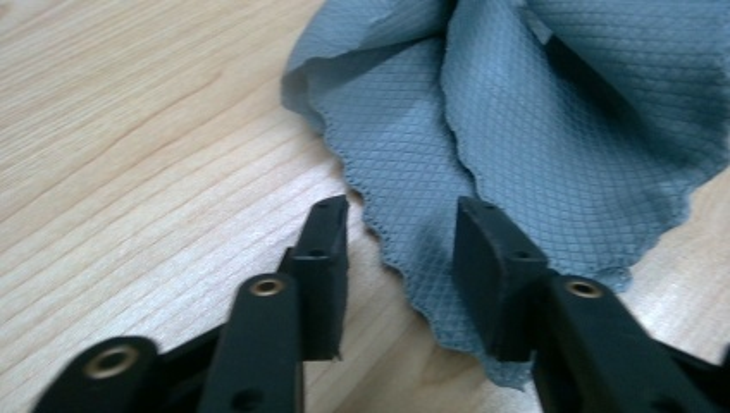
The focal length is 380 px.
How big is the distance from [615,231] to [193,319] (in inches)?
4.64

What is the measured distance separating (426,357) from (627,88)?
0.092 m

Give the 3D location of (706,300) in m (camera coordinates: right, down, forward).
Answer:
(0.098, 0.027, 0.107)

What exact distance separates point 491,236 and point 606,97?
79 mm

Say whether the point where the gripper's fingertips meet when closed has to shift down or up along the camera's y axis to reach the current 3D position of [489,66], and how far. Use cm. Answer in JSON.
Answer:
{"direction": "up", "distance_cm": 5.4}

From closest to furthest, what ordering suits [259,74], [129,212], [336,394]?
1. [336,394]
2. [129,212]
3. [259,74]

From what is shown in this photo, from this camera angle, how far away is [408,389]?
96 millimetres

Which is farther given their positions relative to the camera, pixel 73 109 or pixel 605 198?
pixel 73 109

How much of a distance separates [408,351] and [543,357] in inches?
1.64

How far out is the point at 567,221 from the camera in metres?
0.102

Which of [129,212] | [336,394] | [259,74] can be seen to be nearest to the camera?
[336,394]

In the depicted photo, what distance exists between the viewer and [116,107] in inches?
5.37

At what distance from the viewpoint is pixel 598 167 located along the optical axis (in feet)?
0.362

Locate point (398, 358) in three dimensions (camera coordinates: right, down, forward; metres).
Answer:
(0.009, 0.041, 0.100)

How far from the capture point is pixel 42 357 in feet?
0.325

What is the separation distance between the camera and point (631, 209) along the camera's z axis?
0.334 feet

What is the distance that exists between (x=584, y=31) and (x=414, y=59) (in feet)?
0.178

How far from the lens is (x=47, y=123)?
133 mm

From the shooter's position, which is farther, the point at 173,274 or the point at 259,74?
the point at 259,74

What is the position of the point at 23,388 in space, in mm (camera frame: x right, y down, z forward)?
(-88, 47, 96)

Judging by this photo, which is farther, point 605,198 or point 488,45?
point 488,45

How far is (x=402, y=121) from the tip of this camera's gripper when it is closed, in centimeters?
3.5

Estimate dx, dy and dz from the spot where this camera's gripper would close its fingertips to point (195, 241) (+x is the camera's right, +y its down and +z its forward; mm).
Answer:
(-61, 3, 0)

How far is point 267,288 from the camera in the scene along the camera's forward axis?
0.224 ft

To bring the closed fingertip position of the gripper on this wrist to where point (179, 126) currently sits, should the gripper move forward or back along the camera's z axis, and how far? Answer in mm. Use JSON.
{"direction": "forward", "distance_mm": 19}

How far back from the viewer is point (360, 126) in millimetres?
116

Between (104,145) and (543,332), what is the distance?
0.145 metres
